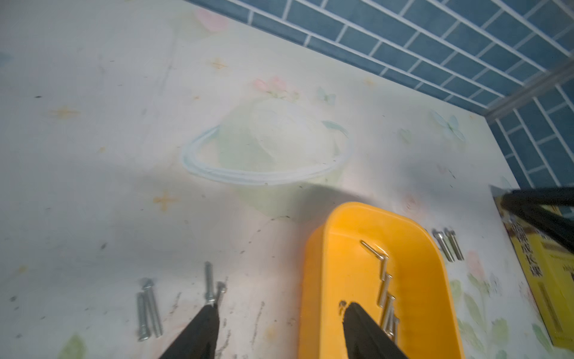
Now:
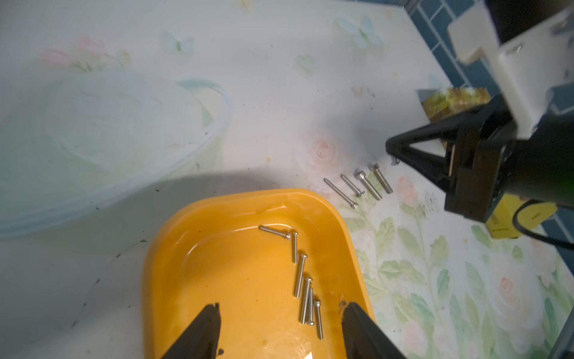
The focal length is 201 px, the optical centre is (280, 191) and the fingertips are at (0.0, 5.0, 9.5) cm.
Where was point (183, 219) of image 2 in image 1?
[341, 211]
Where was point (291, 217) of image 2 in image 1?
[387, 243]
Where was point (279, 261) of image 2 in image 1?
[371, 273]
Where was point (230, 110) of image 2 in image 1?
[351, 150]
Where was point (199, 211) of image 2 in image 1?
[350, 209]
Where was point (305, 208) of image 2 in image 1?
[408, 239]
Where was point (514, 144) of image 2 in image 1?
out of view
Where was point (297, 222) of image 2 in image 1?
[390, 249]
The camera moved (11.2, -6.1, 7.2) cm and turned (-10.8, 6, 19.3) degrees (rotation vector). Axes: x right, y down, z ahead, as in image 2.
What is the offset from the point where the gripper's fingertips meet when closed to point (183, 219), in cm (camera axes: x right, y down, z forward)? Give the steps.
Same point in image 1: (341, 211)
Lens distortion: small
Corrected for the turn = (341, 211) rotated by (10.8, -6, -19.3) degrees = (316, 156)
Disparity in x = 316 - 183 = 133 px
Pixels from centre = 316 - 280 = 36 px
Depth = (focal length × move right - pixels from centre × move ahead) / disparity = (201 × 11.2 - 36 × 7.2) / 133 = (2251.2 - 259.2) / 133 = 1992 / 133 = 15.0 cm
Right of the camera ≈ -7.3 cm
Down from the camera ≈ 1.9 cm
Offset = (right, down, depth) - fingertips = (-7.3, 1.9, 15.0) - (0.0, 5.0, 9.5) = (-7.3, -3.1, 5.5) cm
Between the fingers? no
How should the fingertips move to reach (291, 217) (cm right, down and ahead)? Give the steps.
Same point in image 1: (387, 243)
Lens distortion: small
Corrected for the turn = (387, 243) rotated by (10.8, -6, -19.3) degrees = (365, 171)
Disparity in x = 365 - 291 = 74 px
Pixels from centre = 365 - 280 = 85 px
Depth = (focal length × move right - pixels from centre × move ahead) / disparity = (201 × 11.2 - 85 × 7.2) / 74 = (2251.2 - 612) / 74 = 1639.2 / 74 = 22.2 cm
Right of the camera ≈ 1.2 cm
Down from the camera ≈ 2.7 cm
Offset = (right, down, depth) - fingertips = (1.2, 2.7, 22.2) - (0.0, 5.0, 9.5) = (1.2, -2.3, 12.7) cm
Between the fingers? no
